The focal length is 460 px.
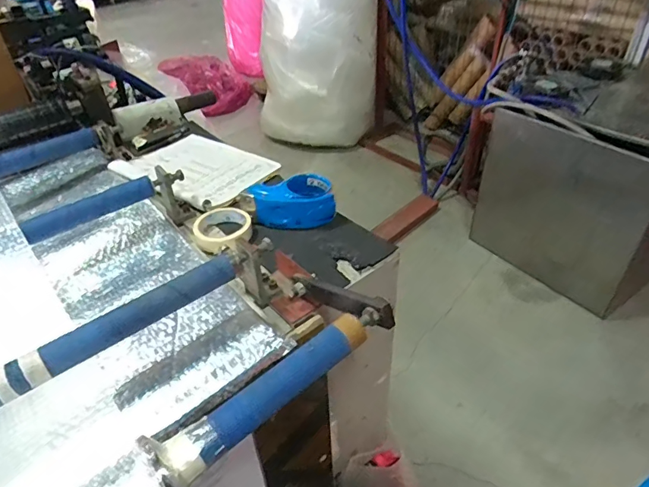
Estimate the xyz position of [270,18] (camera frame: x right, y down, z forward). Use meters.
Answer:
(-0.273, -1.131, 2.289)

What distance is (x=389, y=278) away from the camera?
0.703m

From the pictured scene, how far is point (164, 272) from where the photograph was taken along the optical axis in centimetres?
68.7

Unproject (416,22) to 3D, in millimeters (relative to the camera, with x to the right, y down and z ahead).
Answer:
(533, -1276, 2626)

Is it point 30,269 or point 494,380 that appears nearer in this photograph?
point 30,269

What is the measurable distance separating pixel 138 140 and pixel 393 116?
1.907 m

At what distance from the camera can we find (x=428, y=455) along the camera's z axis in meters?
1.231

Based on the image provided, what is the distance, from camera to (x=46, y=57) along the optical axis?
102.4 cm

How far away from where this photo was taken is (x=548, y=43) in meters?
2.014

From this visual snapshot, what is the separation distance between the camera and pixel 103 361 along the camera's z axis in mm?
567

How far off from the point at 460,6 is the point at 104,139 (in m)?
1.970

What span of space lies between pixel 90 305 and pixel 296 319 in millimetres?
300

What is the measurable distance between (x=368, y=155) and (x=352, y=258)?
1.863 meters

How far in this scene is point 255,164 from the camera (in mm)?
949

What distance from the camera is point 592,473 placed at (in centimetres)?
114.9

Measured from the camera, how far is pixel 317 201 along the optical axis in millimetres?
746

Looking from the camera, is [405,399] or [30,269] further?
[405,399]

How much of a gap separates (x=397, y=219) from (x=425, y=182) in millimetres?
267

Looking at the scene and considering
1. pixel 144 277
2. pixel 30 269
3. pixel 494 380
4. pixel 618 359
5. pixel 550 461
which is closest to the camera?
pixel 30 269

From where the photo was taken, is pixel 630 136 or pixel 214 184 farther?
pixel 630 136

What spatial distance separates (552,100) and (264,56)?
61.36 inches

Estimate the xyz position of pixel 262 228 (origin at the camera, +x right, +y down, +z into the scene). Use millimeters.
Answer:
(-106, -26, 780)

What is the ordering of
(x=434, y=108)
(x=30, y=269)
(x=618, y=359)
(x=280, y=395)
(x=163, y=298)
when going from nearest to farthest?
(x=280, y=395)
(x=163, y=298)
(x=30, y=269)
(x=618, y=359)
(x=434, y=108)
